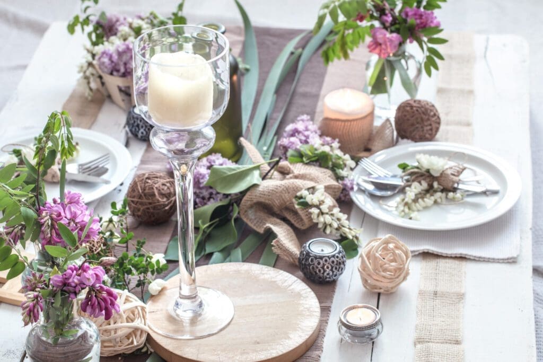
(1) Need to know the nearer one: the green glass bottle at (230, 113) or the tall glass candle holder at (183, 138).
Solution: the tall glass candle holder
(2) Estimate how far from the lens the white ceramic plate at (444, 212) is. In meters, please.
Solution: about 1.71 m
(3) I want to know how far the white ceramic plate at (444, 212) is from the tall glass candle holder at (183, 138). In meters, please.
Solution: about 0.50 m
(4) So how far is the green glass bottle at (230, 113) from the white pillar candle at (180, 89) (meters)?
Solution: about 0.49 m
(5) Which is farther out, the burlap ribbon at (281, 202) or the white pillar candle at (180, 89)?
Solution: the burlap ribbon
